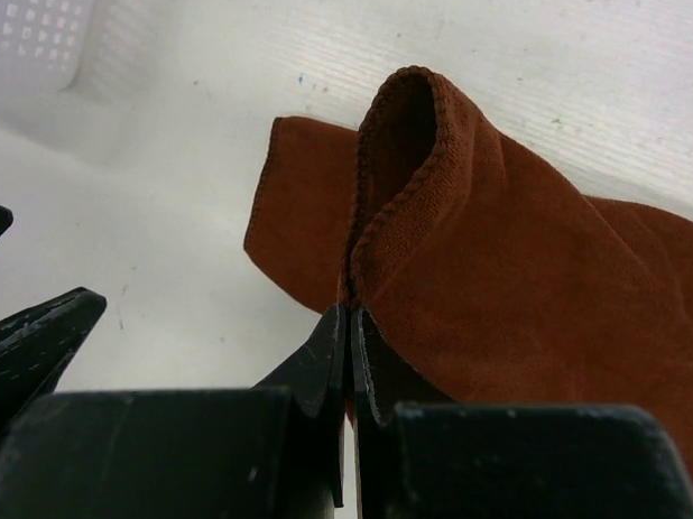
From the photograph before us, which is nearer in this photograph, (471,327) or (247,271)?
(471,327)

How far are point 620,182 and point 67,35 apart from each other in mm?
363

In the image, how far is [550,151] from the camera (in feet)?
0.836

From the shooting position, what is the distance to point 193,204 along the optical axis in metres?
0.328

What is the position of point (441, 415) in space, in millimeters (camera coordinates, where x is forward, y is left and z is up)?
(33, -7, -12)

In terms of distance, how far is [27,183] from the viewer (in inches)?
14.47

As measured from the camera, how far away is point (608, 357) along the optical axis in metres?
0.256

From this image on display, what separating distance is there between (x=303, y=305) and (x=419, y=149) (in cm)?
18.2

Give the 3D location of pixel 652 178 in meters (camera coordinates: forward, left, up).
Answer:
(0.243, -0.172, 0.045)

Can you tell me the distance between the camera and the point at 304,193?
293 millimetres

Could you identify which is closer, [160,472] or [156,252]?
[160,472]

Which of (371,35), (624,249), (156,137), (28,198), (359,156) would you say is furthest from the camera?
(28,198)

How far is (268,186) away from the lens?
0.971 ft

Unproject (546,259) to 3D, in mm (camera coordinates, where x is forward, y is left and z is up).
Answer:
(252, -116, 0)

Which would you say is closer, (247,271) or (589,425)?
(589,425)

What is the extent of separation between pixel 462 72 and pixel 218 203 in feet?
0.614

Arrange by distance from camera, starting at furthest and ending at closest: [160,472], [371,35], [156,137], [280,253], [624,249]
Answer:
[156,137]
[280,253]
[371,35]
[624,249]
[160,472]

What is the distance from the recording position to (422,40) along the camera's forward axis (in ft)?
0.856

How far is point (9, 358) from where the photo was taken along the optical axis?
0.400 ft

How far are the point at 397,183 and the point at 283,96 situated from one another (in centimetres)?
16.3

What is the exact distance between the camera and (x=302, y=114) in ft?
0.953

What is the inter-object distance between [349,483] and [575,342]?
0.202 m

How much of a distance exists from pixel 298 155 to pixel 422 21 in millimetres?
109
